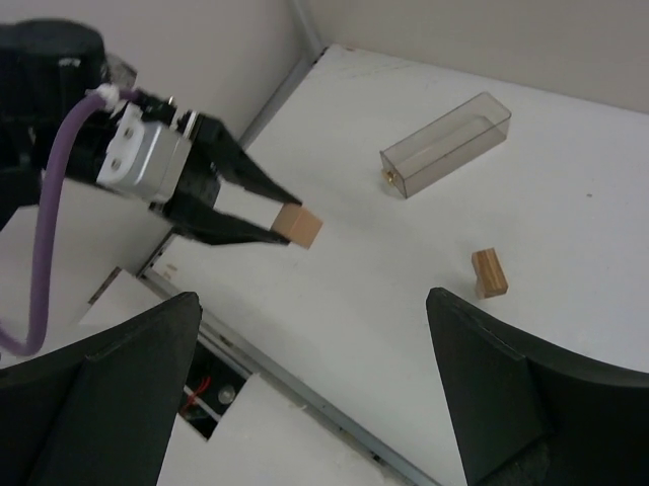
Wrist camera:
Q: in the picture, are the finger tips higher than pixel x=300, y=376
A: Yes.
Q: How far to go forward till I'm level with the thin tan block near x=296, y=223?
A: It's 6.4 inches.
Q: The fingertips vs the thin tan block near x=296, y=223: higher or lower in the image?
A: The fingertips are lower in the image.
